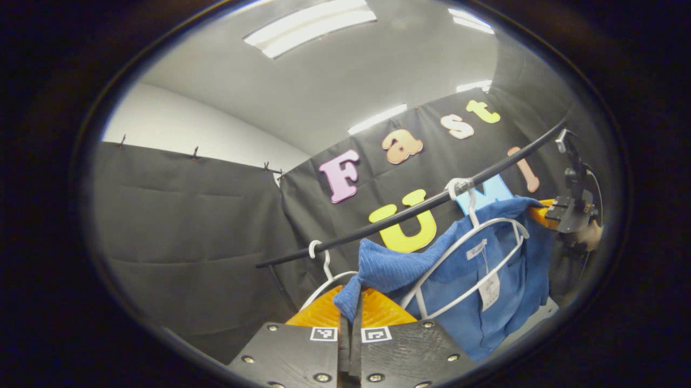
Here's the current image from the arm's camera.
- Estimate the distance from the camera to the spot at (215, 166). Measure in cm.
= 88.0
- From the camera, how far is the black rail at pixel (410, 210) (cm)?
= 26.3
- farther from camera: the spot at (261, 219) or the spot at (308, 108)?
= spot at (308, 108)
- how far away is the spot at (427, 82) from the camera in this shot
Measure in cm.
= 171.4
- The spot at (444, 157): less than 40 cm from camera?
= No.
